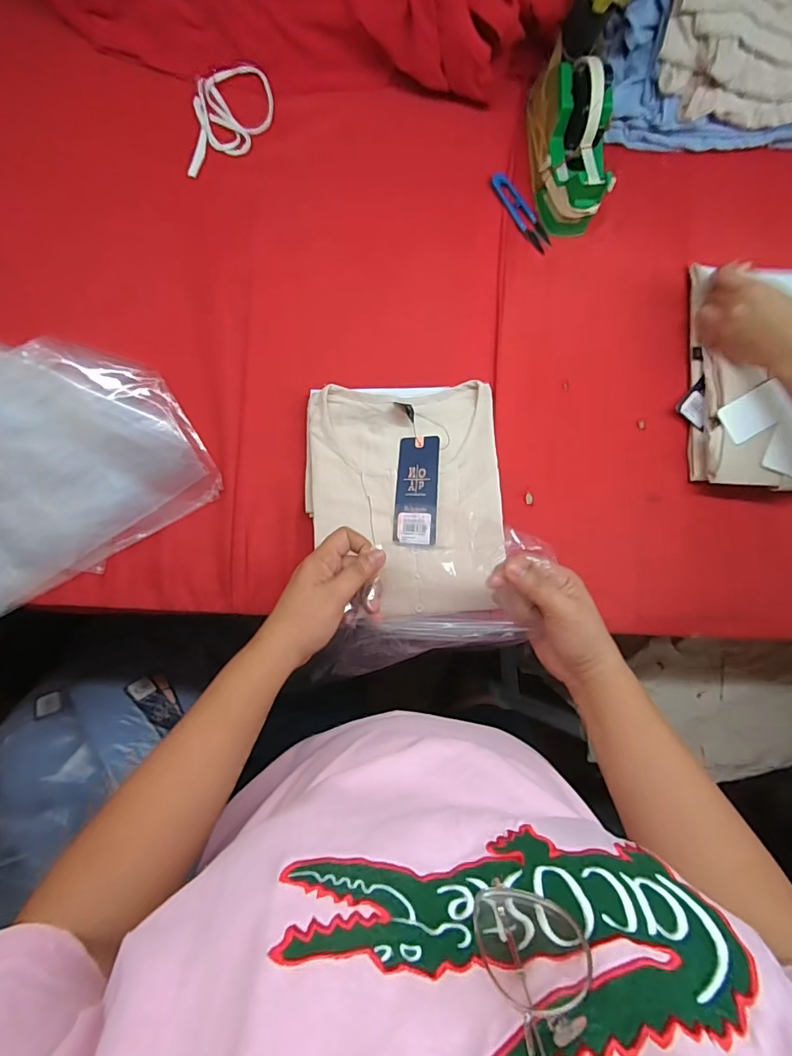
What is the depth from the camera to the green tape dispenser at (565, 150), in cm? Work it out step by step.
Edges: (558, 42), (561, 236)
Actual span parallel to the image plane: about 21.6 cm
Apparent span = sqrt((561 - 558)^2 + (236 - 42)^2) = 194 px
Focal length: about 470 px
Distance from the camera = focal length * actual span / apparent span = 470 * 21.6 / 194 = 52.3 cm
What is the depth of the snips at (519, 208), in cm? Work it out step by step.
Edges: (494, 173), (545, 250)
Actual span parallel to the image plane: about 11.0 cm
Apparent span = sqrt((545 - 494)^2 + (250 - 173)^2) = 92 px
Distance from the camera = focal length * actual span / apparent span = 470 * 11.0 / 92 = 56.2 cm
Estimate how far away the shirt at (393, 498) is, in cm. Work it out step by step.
Edges: (405, 389), (405, 617)
Actual span parallel to the image plane: about 24.7 cm
Apparent span = 617 - 389 = 228 px
Distance from the camera = focal length * actual span / apparent span = 470 * 24.7 / 228 = 50.9 cm
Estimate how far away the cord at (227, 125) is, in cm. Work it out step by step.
Edges: (258, 68), (188, 177)
Actual span parallel to the image plane: about 14.6 cm
Apparent span = sqrt((258 - 188)^2 + (177 - 68)^2) = 130 px
Distance from the camera = focal length * actual span / apparent span = 470 * 14.6 / 130 = 52.8 cm
